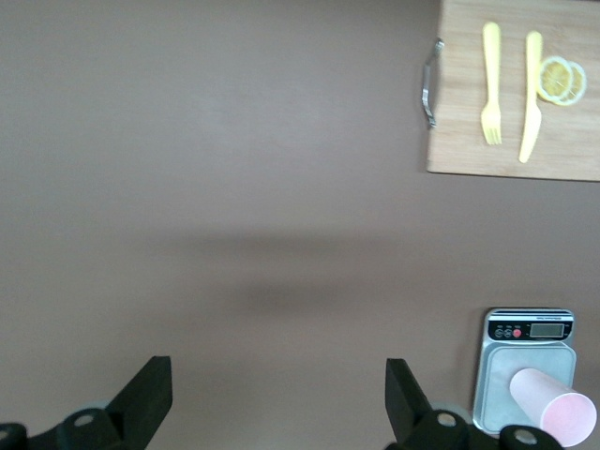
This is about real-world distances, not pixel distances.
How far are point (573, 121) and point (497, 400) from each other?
43.3cm

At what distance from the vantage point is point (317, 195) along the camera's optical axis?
0.514 m

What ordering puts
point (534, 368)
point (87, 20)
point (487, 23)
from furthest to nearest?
point (534, 368) > point (487, 23) > point (87, 20)

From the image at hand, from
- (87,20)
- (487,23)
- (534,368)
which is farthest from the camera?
(534,368)

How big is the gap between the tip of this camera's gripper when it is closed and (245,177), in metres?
0.369

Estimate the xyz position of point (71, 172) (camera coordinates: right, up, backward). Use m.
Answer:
(-0.308, 0.075, -0.480)

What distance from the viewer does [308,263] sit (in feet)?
1.731

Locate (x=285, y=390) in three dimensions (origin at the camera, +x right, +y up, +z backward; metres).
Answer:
(-0.027, -0.247, -0.554)

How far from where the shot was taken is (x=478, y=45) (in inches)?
19.63

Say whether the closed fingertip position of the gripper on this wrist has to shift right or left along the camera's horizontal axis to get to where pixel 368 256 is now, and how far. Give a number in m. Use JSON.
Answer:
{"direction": "right", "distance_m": 0.107}

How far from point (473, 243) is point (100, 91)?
564 mm

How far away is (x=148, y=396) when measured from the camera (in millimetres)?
129

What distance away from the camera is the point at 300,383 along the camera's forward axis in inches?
21.85

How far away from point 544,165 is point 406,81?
0.798 ft

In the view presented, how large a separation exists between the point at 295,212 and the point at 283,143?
0.315 feet

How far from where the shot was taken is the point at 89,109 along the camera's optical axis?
47.0 centimetres

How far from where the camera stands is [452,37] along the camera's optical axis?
19.50 inches

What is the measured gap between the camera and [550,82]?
1.678ft

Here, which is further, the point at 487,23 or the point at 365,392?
the point at 365,392

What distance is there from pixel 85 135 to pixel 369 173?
38.6 cm

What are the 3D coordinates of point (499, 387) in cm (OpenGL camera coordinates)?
(30.0, -24.2, -55.0)

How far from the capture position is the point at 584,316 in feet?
1.909

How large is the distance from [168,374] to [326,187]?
393mm

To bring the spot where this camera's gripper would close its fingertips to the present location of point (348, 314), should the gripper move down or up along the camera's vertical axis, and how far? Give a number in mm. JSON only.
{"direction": "down", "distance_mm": 66}

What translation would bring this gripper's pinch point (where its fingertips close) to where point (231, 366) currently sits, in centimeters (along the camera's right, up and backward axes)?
(-9.7, -14.2, -37.6)

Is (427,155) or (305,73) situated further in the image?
(427,155)

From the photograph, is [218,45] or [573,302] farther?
[573,302]
